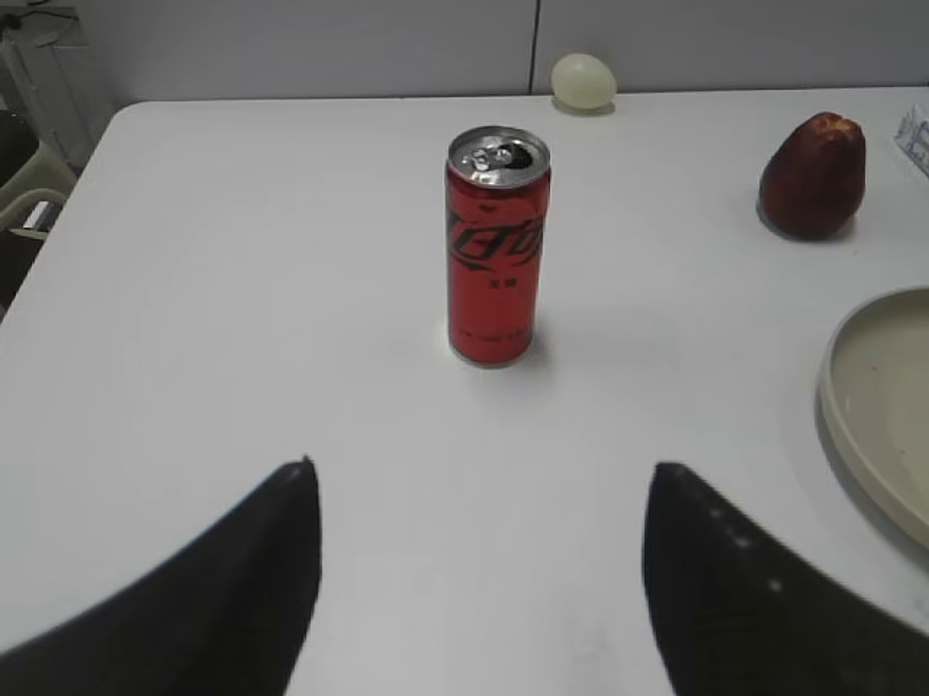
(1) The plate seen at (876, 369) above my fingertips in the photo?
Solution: Yes.
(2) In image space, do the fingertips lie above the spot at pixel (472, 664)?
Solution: Yes.
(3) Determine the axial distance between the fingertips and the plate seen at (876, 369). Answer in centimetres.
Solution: Approximately 28.6 centimetres.
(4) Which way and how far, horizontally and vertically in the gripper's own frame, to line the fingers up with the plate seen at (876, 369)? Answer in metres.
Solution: Move the gripper 0.235 metres to the right and 0.097 metres down.
